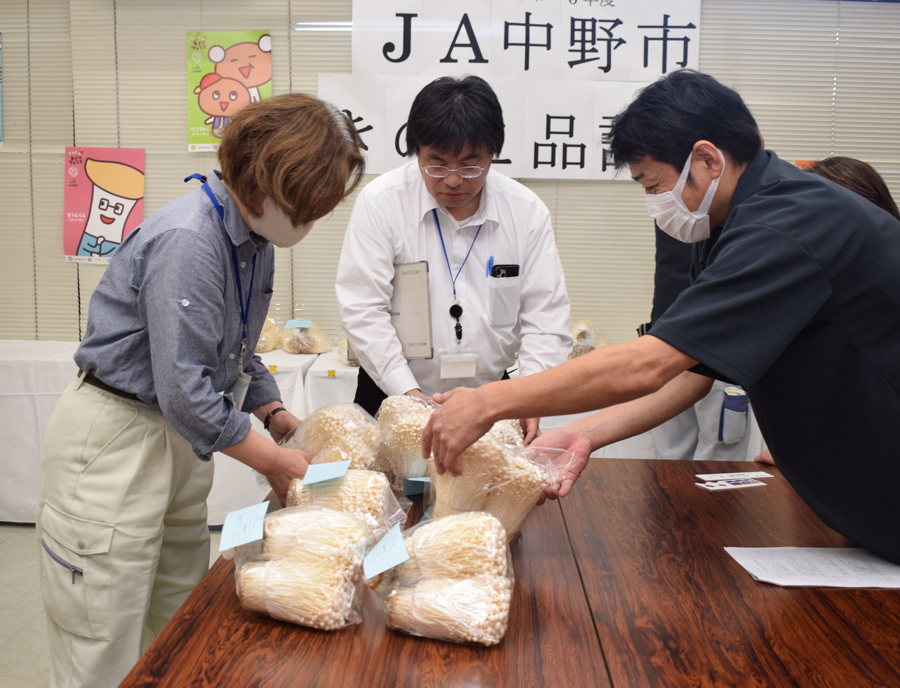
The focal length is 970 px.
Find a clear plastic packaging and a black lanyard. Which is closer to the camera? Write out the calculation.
Clear plastic packaging: pixel (499, 482), depth ≈ 154.9 cm
Black lanyard: pixel (456, 305), depth ≈ 227.3 cm
Depths: 154.9 < 227.3
Answer: clear plastic packaging
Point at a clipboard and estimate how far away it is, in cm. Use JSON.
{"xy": [412, 309], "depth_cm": 227.6}
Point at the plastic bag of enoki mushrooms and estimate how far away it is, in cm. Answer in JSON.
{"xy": [305, 567], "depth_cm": 141.6}
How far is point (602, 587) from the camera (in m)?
1.53
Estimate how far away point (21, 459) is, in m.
3.25
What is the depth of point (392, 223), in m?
2.25
